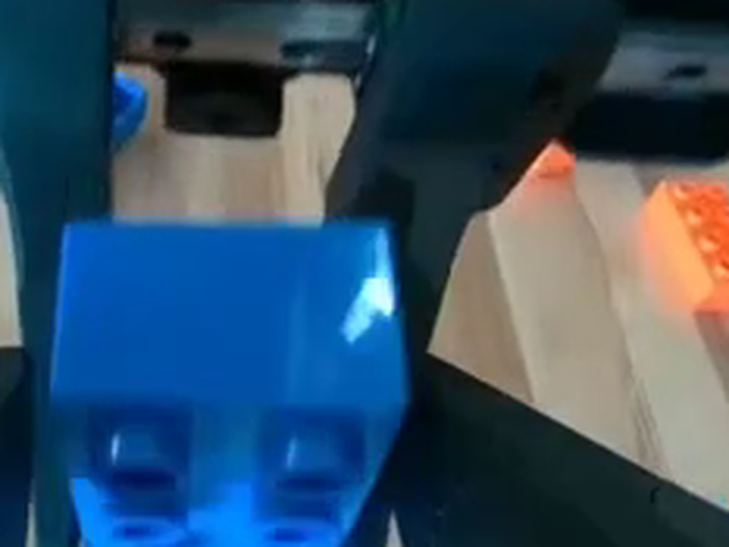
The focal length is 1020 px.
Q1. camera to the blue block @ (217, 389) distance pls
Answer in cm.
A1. 8.6 centimetres

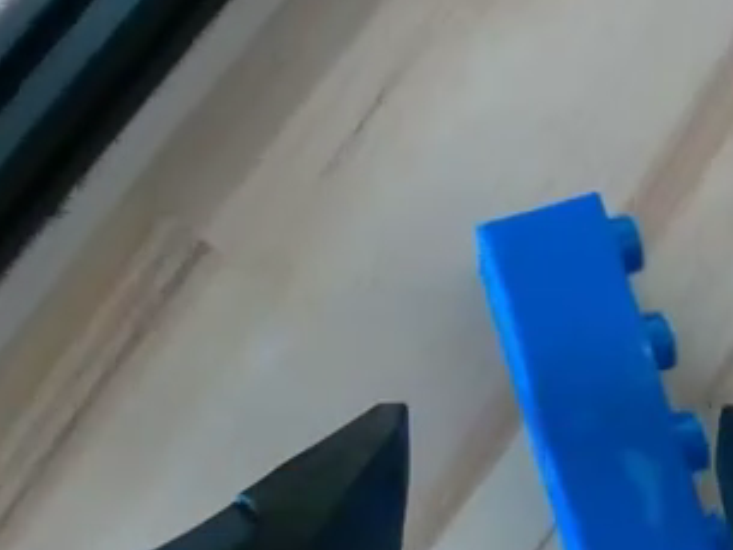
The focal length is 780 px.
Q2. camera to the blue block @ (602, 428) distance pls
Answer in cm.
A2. 10.6 centimetres

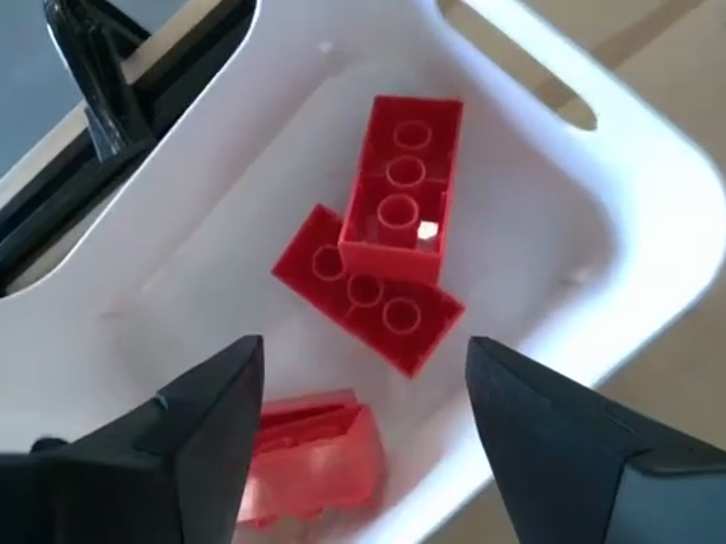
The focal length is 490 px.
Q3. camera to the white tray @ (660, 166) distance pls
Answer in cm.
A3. 11.8 centimetres

